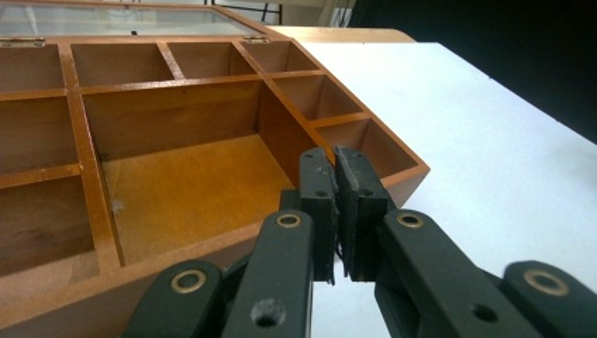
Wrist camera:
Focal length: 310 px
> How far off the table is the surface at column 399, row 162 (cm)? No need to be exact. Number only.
4
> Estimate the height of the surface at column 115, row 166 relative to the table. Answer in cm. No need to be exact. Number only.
0
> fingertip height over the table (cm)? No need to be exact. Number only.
10
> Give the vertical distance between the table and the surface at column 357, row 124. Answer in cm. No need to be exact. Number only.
5
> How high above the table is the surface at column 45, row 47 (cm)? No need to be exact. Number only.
5
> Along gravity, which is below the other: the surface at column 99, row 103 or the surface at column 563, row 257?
surface at column 563, row 257
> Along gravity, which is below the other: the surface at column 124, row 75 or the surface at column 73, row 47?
surface at column 124, row 75
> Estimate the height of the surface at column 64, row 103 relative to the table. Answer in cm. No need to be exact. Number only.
5
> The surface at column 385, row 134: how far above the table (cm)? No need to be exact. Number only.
5
